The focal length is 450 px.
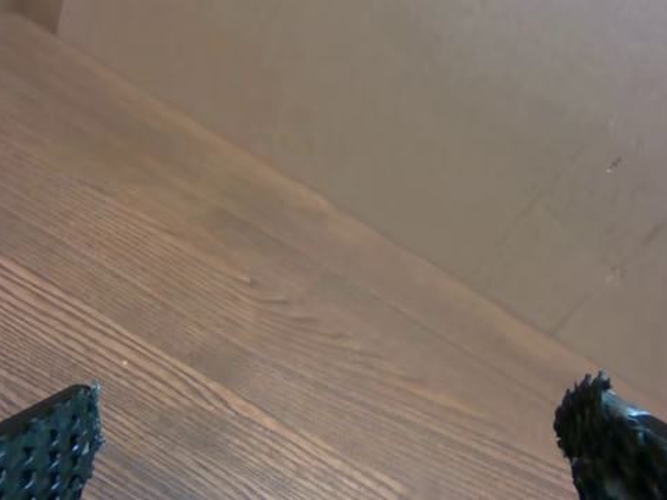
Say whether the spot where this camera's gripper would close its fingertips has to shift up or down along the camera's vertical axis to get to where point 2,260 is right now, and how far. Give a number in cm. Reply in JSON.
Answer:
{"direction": "up", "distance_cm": 2.7}

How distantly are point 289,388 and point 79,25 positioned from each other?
1.890ft

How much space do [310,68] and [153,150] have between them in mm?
219

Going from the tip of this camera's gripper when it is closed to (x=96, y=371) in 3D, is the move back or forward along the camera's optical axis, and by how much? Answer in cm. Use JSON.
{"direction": "forward", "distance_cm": 16.6}

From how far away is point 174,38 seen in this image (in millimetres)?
578

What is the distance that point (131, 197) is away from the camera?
1.333 feet

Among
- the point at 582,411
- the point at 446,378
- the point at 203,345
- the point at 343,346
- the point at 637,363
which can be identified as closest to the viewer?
the point at 582,411

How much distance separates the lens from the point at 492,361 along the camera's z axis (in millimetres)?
503

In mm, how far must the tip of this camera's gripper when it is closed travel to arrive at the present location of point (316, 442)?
226

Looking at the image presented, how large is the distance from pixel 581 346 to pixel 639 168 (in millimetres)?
259

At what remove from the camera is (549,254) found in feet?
2.000

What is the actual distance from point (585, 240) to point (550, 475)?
12.53 inches

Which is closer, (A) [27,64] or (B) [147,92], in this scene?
(A) [27,64]

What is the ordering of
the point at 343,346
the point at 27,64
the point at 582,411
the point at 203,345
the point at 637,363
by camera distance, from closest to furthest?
the point at 582,411, the point at 203,345, the point at 343,346, the point at 27,64, the point at 637,363

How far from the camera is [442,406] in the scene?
39.9 cm

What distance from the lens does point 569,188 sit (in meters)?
0.571

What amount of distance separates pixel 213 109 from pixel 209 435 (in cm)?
46.3

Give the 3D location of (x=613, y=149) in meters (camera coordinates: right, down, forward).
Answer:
(0.333, -0.120, 0.545)

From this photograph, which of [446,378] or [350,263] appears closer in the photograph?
[446,378]

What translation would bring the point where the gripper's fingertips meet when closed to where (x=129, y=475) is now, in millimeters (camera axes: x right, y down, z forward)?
(-100, 82, 131)

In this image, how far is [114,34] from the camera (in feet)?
1.937

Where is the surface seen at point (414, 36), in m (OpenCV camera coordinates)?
(0.095, -0.250, 0.531)

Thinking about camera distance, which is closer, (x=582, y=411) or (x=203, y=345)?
(x=582, y=411)

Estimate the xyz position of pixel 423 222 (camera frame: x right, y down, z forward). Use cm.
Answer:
(12.1, -3.7, 62.1)

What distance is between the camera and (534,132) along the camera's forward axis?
55.2 cm

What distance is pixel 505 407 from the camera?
17.57 inches

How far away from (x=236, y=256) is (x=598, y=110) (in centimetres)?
44.6
